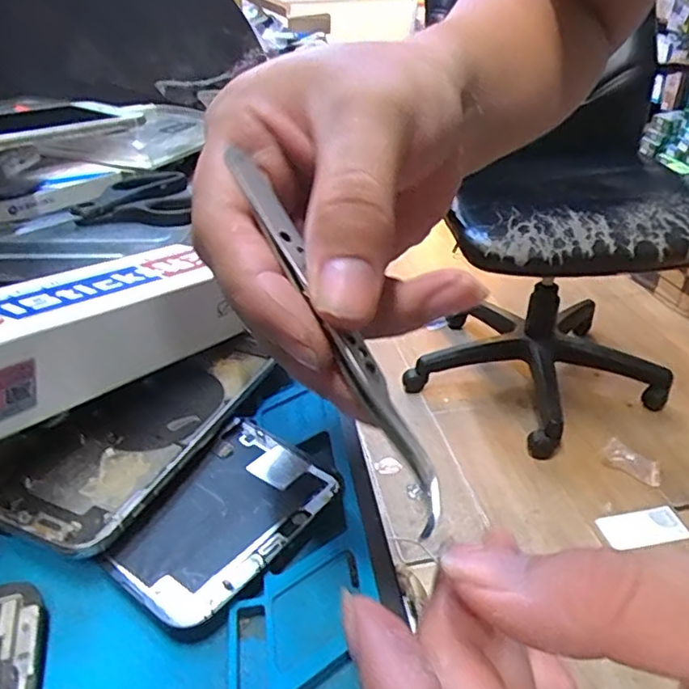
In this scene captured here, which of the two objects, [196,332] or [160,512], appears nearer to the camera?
[160,512]

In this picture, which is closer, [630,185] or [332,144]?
[332,144]

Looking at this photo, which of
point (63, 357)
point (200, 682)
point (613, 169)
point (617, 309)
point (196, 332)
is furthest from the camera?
point (617, 309)

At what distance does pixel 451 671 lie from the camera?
0.13 meters

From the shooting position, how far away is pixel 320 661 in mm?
159

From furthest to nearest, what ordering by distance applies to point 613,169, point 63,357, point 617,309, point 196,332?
point 617,309
point 613,169
point 196,332
point 63,357

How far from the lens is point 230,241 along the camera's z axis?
6.32 inches

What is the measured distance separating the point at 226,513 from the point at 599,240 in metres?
1.04

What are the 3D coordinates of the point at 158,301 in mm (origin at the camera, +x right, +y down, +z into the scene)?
(-67, -16, 217)

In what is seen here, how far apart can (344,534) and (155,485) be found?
0.209 feet

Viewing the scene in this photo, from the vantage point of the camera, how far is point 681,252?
109.2cm

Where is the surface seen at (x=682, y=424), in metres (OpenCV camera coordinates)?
(0.781, 0.184, 1.387)

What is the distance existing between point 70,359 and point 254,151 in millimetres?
87

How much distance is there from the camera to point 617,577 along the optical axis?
0.12 meters

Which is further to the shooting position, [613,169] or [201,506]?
[613,169]

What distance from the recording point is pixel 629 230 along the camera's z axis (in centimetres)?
108.9

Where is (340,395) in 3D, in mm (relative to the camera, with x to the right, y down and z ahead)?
(-1, 13, 155)

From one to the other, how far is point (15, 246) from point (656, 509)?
3.998 feet

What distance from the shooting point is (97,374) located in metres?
0.20

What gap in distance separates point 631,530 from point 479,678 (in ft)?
3.91

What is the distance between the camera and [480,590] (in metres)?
0.12

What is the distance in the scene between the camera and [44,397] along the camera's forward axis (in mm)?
186

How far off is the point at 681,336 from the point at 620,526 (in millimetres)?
792
